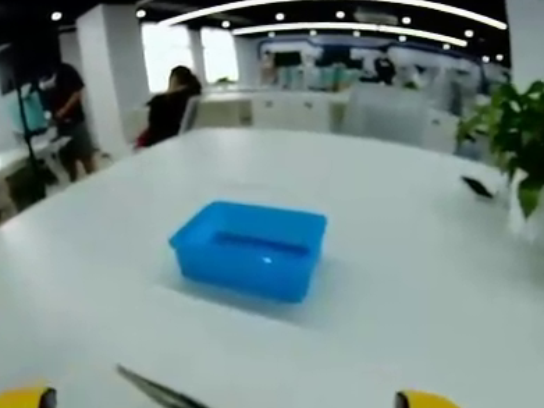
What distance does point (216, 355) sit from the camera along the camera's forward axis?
9.78 inches

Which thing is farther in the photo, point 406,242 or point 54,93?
point 54,93

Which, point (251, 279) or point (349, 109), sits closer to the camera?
point (251, 279)

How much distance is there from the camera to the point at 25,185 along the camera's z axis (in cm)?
184.4

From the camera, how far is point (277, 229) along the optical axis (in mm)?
411

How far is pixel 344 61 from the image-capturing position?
486.7 centimetres

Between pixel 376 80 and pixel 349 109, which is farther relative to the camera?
pixel 376 80

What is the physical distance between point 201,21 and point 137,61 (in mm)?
2280

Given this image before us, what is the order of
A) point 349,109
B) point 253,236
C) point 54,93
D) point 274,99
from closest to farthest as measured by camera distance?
point 253,236 < point 349,109 < point 54,93 < point 274,99

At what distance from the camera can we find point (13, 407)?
0.160 feet

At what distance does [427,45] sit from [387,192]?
557.8cm

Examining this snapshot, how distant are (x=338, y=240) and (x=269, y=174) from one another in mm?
296

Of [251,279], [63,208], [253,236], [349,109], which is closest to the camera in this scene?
[251,279]

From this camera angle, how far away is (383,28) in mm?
4576

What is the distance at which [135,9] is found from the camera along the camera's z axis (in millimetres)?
3181

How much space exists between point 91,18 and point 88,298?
4174 millimetres

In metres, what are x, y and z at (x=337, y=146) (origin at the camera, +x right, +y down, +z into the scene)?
(0.210, -0.183, 0.916)

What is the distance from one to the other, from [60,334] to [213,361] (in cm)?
19.0

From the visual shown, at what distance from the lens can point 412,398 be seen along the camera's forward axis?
0.079m

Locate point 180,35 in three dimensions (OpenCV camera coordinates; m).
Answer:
(-1.573, -3.297, 4.815)

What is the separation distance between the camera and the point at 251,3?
401.8 centimetres

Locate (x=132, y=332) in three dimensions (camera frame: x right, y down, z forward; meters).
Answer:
(-0.146, 0.135, 0.267)

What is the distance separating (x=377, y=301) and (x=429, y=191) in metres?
0.410
